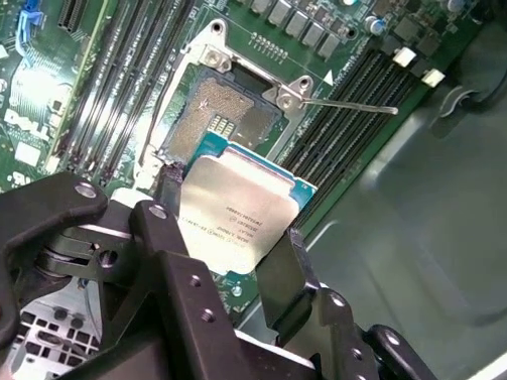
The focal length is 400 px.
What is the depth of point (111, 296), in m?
0.109
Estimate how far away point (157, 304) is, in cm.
8.8
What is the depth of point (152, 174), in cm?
24.3
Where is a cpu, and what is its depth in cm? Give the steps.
Position in the image: (245, 212)
Opposite edges: (182, 183), (281, 238)
Apparent span = sqrt((281 - 182)^2 + (238 - 183)^2) = 113 px
True span: about 4.4 cm
Distance = focal length * true span / apparent span = 400 * 4.4 / 113 = 15.6 cm
